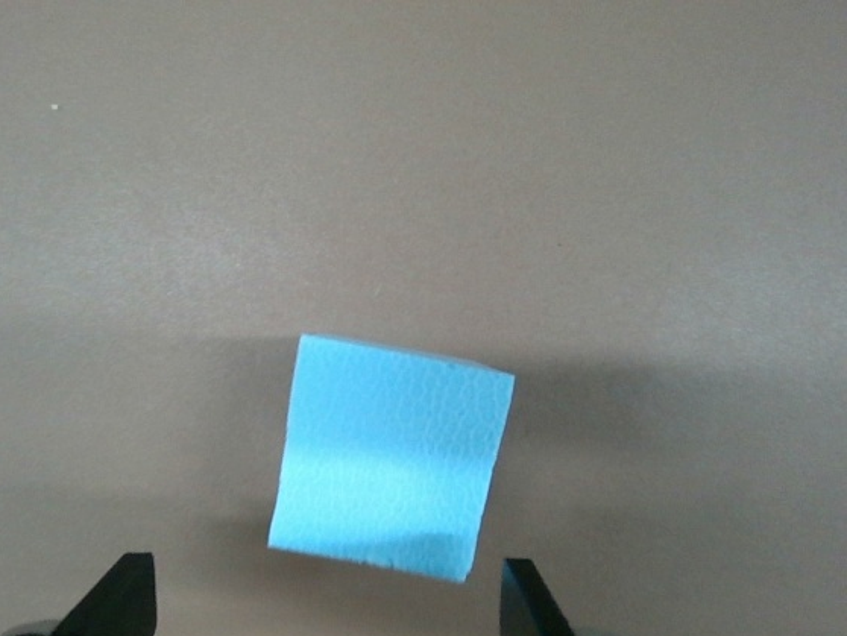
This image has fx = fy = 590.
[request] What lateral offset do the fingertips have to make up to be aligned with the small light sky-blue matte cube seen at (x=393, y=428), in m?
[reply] 0.017 m to the right
